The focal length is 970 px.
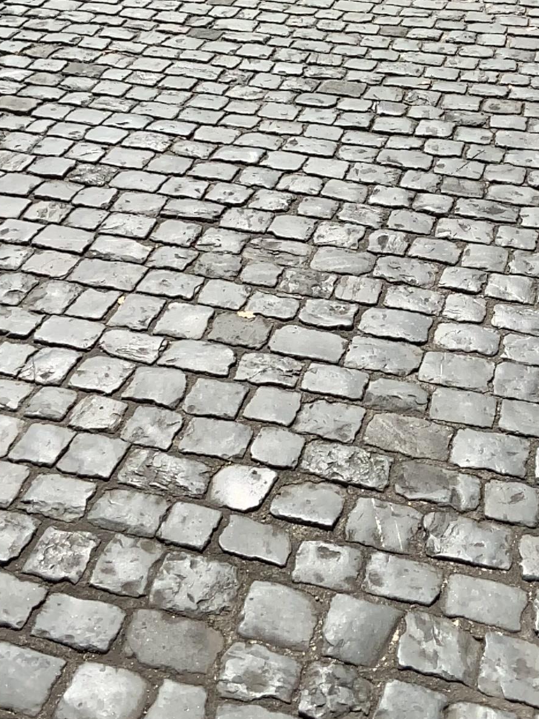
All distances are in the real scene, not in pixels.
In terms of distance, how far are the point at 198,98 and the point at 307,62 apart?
497 millimetres

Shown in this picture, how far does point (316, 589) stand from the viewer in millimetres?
1885

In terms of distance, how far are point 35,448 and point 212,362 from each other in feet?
1.53

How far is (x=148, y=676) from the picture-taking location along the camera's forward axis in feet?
5.75

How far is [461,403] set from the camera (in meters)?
2.25

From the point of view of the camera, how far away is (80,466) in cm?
213

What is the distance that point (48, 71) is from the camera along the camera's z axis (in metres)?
3.78

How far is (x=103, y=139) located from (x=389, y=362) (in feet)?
4.86

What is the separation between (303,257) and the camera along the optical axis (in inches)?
107

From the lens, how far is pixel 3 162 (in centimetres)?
321

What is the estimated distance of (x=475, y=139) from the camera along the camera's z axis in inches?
128

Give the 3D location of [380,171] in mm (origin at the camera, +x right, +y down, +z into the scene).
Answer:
(359, -609, 3086)

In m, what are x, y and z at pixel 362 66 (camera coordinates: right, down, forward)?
(0.36, -1.14, 3.68)

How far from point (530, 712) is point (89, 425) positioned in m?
1.10

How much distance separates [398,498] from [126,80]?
2.28 metres

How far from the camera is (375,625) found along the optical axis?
5.96 ft

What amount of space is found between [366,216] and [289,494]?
1103 mm

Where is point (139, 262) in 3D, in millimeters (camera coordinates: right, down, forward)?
(-363, -273, 2714)
